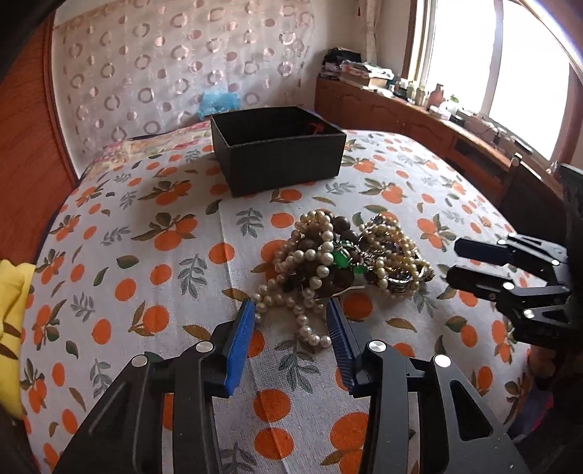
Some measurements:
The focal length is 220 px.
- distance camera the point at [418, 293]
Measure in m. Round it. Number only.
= 0.16
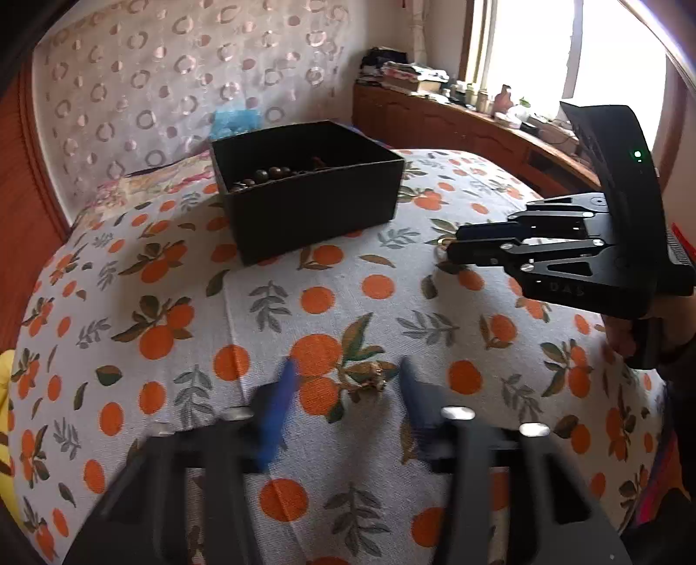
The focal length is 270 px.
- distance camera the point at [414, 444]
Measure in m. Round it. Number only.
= 0.11
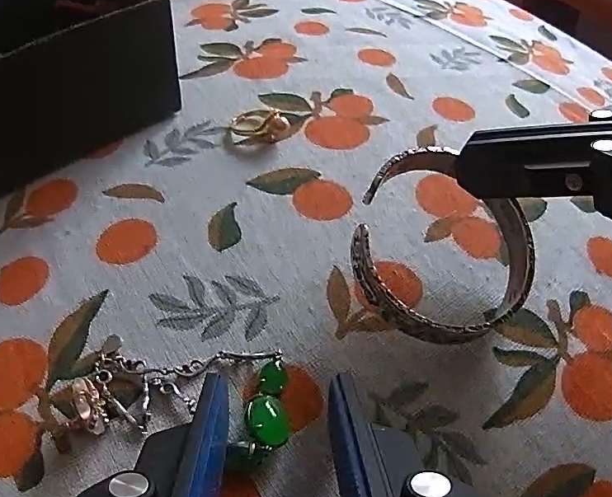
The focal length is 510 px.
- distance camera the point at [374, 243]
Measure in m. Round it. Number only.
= 0.17
